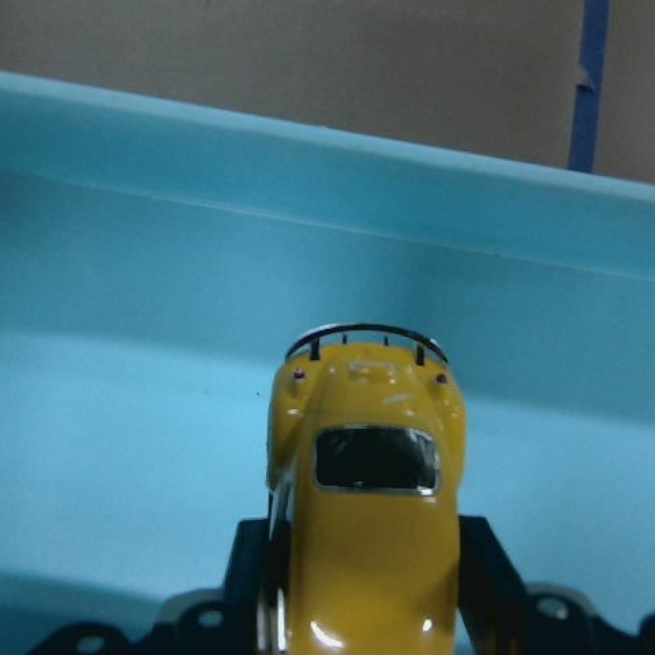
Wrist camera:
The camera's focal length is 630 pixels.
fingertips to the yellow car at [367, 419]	44 mm
